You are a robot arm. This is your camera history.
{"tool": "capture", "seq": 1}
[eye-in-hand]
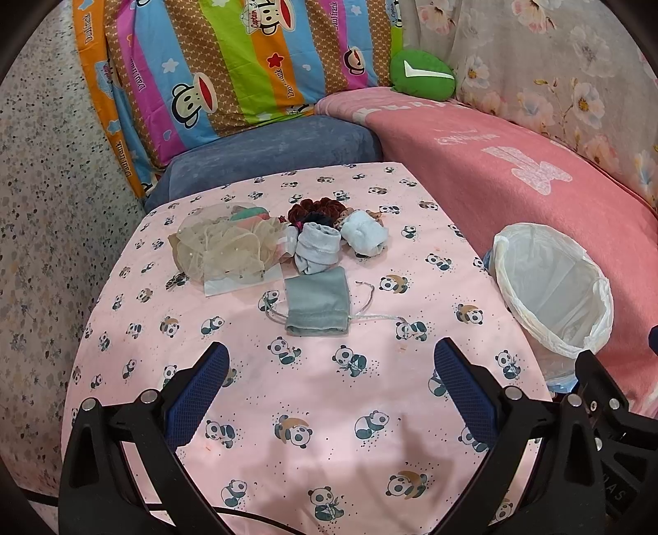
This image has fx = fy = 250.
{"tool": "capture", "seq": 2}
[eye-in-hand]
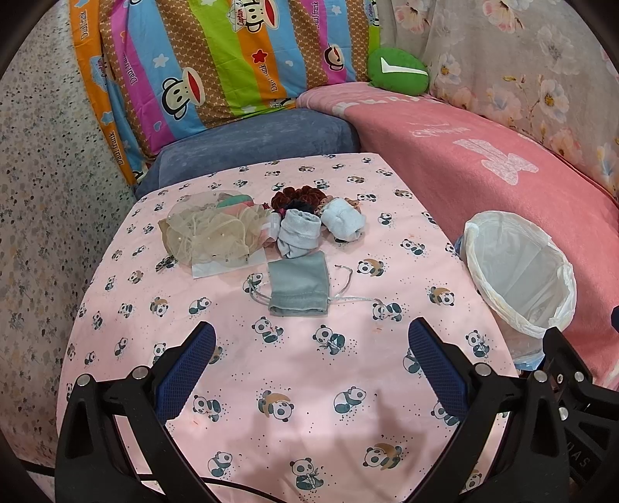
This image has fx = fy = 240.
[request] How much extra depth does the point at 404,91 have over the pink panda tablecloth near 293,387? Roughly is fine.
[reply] 80 centimeters.
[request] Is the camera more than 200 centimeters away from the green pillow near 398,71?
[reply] Nope.
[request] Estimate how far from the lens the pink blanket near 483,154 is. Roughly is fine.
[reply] 47 centimeters.
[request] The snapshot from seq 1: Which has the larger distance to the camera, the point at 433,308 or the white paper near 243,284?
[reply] The white paper near 243,284.
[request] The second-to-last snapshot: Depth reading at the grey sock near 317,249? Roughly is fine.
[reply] 30 centimeters.
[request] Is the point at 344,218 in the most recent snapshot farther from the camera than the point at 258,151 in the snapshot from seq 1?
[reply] Nope.
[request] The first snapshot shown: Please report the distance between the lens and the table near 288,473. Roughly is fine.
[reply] 17 centimeters.
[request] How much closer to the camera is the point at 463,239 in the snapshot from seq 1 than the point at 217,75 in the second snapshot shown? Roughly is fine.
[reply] 38 centimeters.
